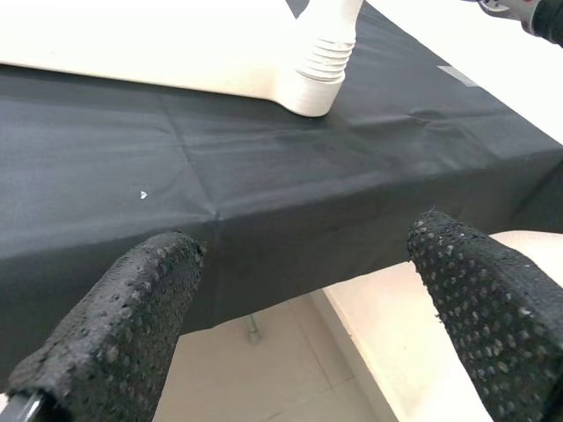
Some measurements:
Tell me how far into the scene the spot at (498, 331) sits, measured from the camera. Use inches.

Close to 2.6 in.

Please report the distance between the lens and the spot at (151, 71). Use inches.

Looks like 12.7 in.

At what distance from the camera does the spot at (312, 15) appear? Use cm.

Looks like 30.4 cm.

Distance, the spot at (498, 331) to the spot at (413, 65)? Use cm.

Around 54.2 cm, point to point.

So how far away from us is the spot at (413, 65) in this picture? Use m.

Its depth is about 0.531 m.

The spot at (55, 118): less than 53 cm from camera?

Yep

